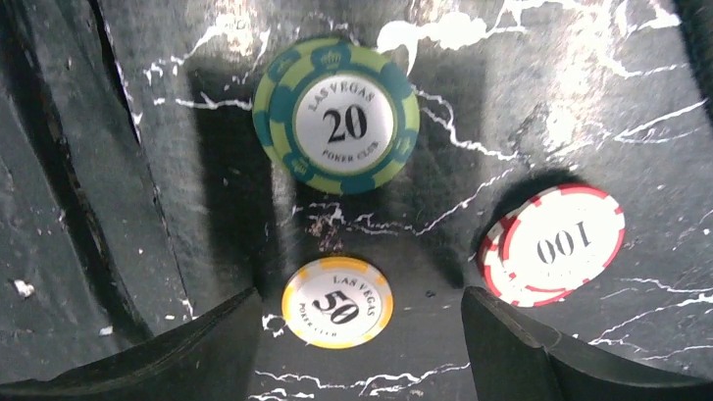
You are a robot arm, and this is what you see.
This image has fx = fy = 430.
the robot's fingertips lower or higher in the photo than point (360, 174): lower
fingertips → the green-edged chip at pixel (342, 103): 7 cm
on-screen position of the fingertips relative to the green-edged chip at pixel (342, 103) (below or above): below
